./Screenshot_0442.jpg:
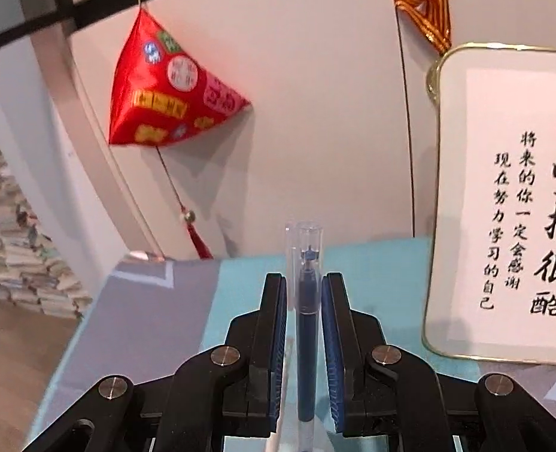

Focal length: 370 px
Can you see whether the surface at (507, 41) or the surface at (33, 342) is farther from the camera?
The surface at (33, 342)
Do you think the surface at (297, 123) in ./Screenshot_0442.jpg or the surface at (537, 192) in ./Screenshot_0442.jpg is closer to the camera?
The surface at (537, 192) in ./Screenshot_0442.jpg
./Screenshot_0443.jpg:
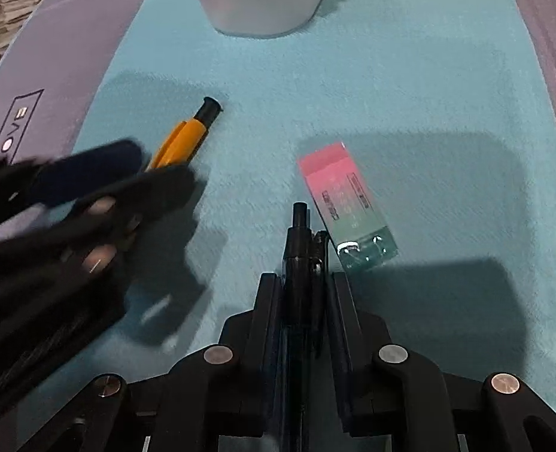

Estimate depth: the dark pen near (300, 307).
11.7 centimetres
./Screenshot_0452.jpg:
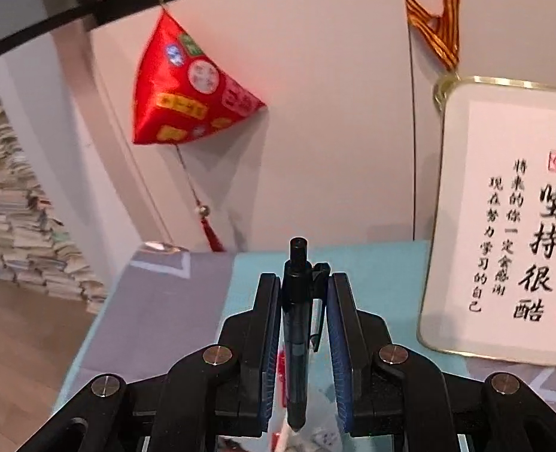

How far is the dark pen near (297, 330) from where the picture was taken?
12.2 centimetres
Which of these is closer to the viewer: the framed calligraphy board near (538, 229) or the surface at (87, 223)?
The framed calligraphy board near (538, 229)
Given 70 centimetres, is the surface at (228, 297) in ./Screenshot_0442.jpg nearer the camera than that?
Yes
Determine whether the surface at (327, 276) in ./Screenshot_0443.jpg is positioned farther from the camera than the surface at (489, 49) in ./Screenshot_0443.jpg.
No
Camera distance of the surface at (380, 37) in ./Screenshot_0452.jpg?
44.4 centimetres
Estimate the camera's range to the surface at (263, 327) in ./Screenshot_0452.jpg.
9.2 centimetres
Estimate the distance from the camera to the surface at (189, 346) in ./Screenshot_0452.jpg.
37.6 centimetres
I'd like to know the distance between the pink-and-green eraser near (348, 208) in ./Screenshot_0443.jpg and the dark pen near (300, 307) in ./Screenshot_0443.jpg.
3.9 centimetres
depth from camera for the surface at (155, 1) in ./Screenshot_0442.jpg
43.5 centimetres
